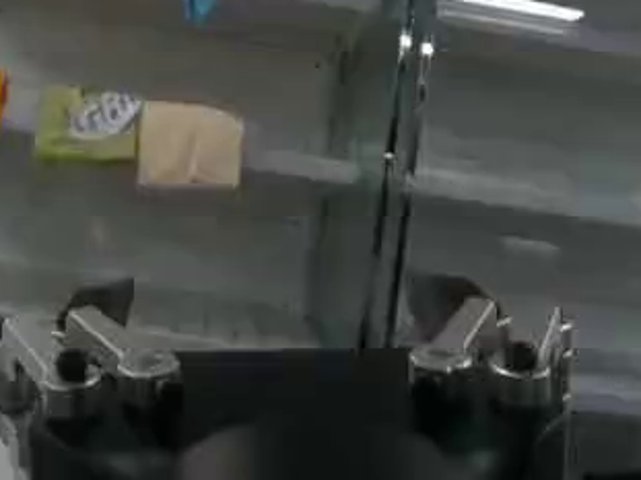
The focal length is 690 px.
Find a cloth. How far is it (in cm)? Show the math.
Position in the image: (192, 134)
Edges: (139, 144), (242, 144)
Size in the image = 242 - 139 = 103 px
True size ~ 18.9 cm
Depth = focal length * true size / size in the image = 690 * 18.9 / 103 = 126.6 cm
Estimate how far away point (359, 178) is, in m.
1.300
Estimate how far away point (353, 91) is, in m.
1.543
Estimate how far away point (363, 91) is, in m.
1.397
